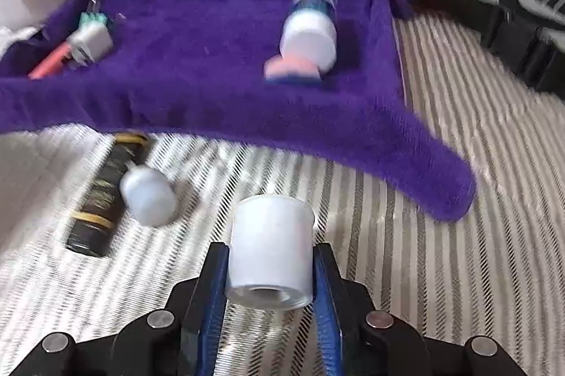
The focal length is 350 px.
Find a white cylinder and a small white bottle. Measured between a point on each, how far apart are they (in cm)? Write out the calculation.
White cylinder: at (271, 253), depth ≈ 10.3 cm
Small white bottle: at (149, 195), depth ≈ 15.5 cm
Gap across the image ≈ 5.7 cm
Depth gap = 15.5 − 10.3 = 5.2 cm
Straight-line distance = √(gap across the image² + depth gap²) = √(5.7² + 5.2²) = 7.7 cm
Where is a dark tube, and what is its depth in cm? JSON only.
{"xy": [100, 201], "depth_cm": 16.6}
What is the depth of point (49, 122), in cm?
22.0
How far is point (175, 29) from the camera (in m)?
0.293
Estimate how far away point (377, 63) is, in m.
0.189
